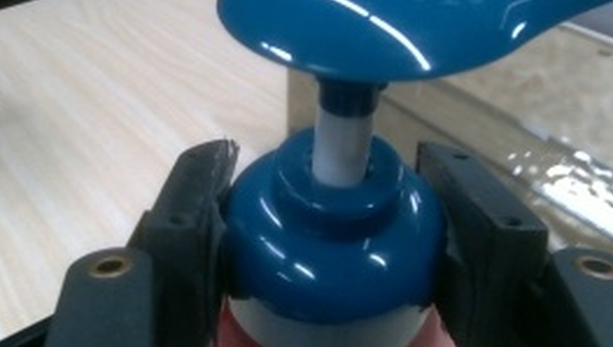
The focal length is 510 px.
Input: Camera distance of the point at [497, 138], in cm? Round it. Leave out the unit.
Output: 36
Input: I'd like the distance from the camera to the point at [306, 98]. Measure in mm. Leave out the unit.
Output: 309
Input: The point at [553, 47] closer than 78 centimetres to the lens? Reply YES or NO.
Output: YES
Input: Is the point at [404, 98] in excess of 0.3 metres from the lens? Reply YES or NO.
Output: YES
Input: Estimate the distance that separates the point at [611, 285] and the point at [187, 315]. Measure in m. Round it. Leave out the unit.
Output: 0.05
